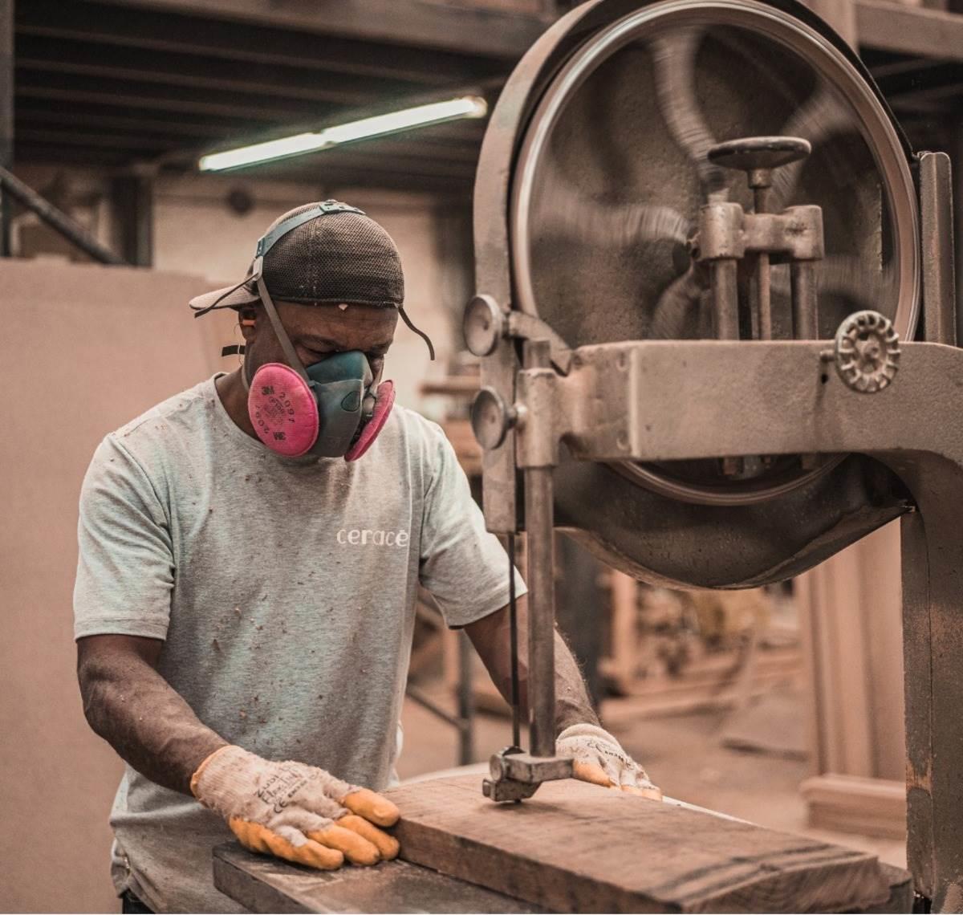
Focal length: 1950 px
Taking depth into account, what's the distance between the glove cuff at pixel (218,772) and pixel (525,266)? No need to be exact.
0.7 m

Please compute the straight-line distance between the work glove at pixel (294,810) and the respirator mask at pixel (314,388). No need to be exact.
0.5 m

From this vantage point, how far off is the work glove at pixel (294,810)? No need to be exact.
2.1 m

